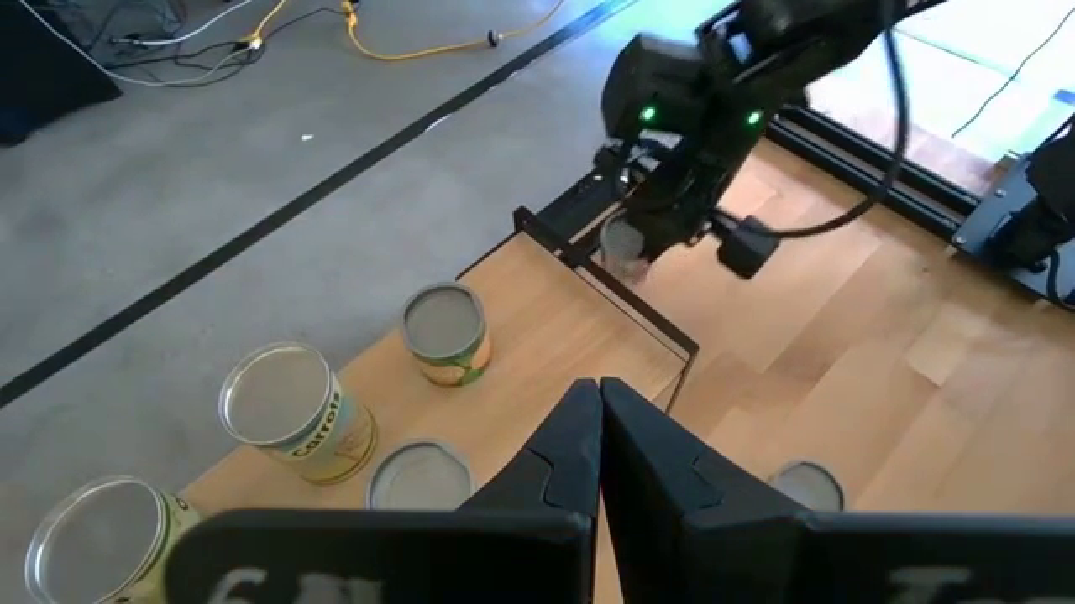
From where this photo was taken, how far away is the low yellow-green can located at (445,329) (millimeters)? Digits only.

409

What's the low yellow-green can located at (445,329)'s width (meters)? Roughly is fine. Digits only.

0.06

